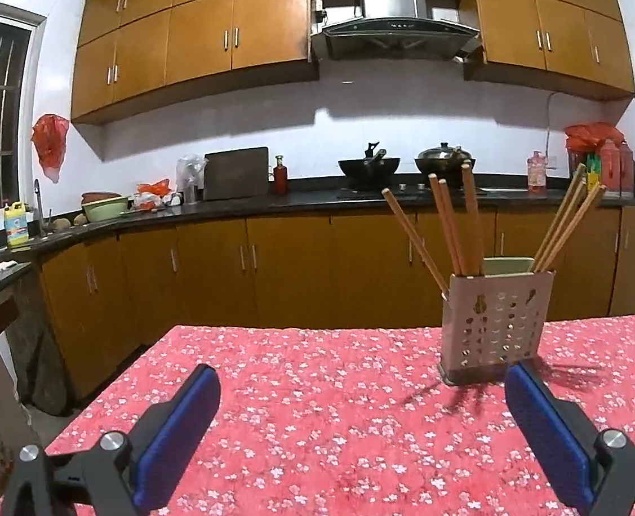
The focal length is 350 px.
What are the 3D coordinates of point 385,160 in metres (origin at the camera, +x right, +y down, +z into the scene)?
(0.314, -0.469, 1.587)

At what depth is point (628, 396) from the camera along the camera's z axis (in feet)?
0.882

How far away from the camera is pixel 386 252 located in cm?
151.5

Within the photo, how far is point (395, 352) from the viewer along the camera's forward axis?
1.572 ft

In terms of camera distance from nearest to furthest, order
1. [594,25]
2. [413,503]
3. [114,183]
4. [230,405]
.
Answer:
[413,503] → [230,405] → [594,25] → [114,183]

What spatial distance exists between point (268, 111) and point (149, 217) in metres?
0.943

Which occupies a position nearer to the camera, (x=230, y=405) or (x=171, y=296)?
(x=230, y=405)

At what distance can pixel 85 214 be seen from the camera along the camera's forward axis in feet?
6.360

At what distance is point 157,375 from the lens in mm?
447

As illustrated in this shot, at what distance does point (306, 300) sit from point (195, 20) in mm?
1680

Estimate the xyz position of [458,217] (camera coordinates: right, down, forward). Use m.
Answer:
(0.623, -0.187, 1.448)

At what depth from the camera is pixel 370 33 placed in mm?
1425

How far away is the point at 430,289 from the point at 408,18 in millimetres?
1339

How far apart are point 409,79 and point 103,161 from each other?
220.6cm

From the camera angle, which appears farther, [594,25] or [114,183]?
[114,183]

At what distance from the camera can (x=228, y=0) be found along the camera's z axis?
1.490 m

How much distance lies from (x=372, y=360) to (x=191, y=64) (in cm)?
184.0

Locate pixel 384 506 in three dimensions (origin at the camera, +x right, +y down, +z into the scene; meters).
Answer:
(0.048, 0.202, 0.225)

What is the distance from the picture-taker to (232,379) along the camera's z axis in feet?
1.437

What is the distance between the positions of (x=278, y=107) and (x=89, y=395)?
1.889m

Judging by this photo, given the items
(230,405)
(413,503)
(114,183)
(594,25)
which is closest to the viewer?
(413,503)

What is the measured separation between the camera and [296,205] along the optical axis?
1515 millimetres
